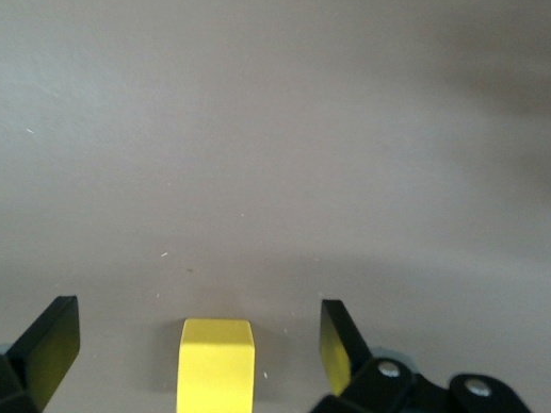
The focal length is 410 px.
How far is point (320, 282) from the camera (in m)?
0.32
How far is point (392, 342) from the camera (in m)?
0.32
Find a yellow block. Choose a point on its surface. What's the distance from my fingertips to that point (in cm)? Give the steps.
Where the fingertips would meet: pixel (203, 309), depth ≈ 16.4 cm
Yellow block: pixel (217, 346), depth ≈ 26.9 cm
Forward = object depth - fingertip depth = 26.9 - 16.4 = 10.5 cm
Right of the fingertips ≈ 0.2 cm
Down from the fingertips ≈ 6.3 cm
Distance = sqrt(forward^2 + right^2 + down^2) = sqrt(10.5^2 + 0.2^2 + 6.3^2) = 12.2 cm
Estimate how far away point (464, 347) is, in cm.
31.6
